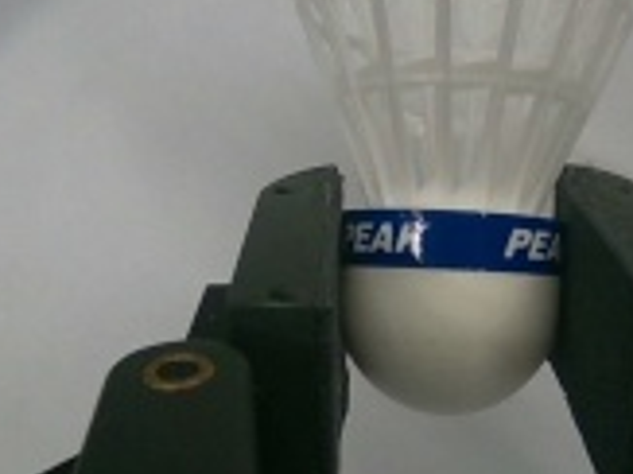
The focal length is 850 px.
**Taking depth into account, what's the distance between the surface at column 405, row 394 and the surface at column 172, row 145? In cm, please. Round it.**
Around 10 cm.

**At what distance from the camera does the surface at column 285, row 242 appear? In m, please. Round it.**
The camera is 0.09 m from the surface at column 285, row 242.

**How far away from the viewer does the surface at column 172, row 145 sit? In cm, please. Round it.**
The surface at column 172, row 145 sits about 18 cm away.

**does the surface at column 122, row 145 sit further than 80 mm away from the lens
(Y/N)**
Y

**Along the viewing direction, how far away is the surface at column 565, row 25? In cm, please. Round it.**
Roughly 9 cm.

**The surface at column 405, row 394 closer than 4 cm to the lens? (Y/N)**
N

